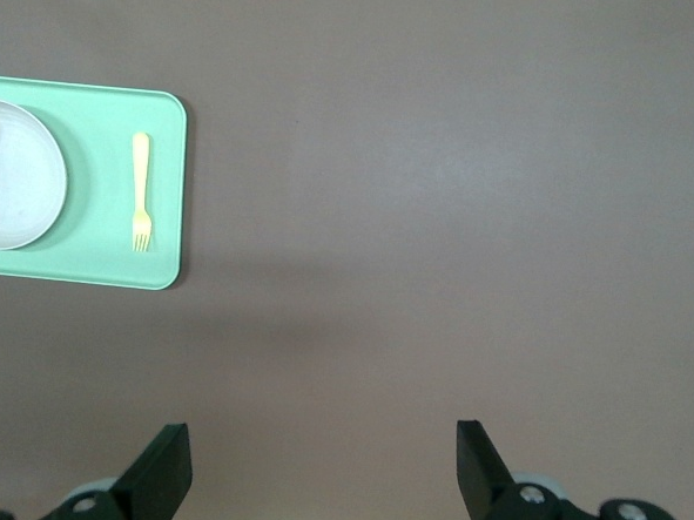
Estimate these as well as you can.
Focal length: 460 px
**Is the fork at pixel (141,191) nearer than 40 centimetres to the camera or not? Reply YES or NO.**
NO

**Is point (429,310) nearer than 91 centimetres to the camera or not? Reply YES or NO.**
YES

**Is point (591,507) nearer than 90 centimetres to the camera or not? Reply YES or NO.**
YES

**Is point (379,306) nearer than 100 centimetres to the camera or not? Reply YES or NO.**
YES

